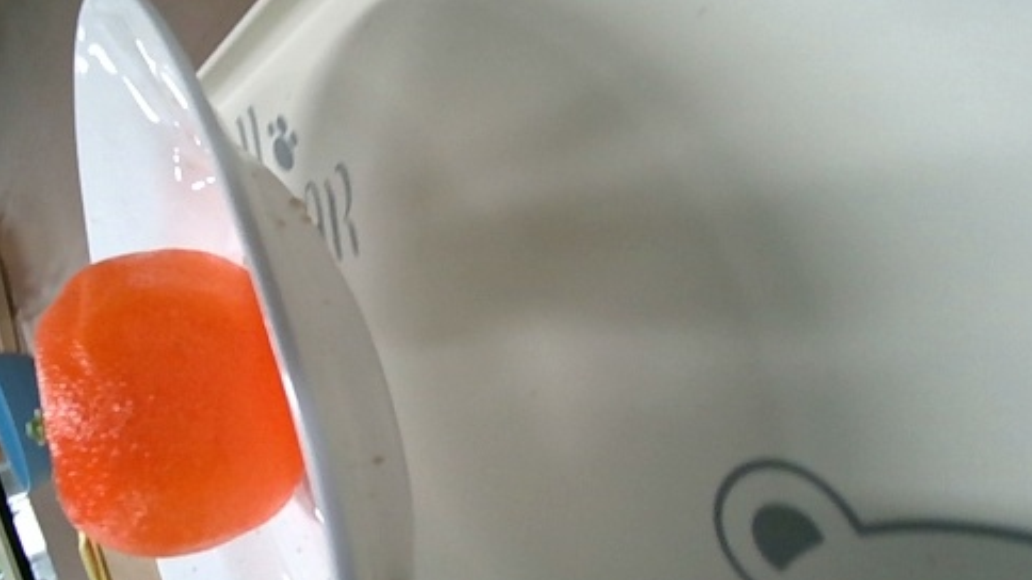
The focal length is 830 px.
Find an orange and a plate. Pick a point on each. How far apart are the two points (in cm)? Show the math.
Orange: pixel (171, 436), depth ≈ 17.1 cm
Plate: pixel (167, 180), depth ≈ 23.1 cm
Offset in the image plane ≈ 6.8 cm
Depth offset = 23.1 − 17.1 = 6.0 cm
Straight-line distance = √(offset in the image plane² + depth offset²) = √(6.8² + 6.0²) = 9.1 cm
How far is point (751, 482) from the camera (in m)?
0.171
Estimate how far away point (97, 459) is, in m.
0.168
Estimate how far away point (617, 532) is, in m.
0.207
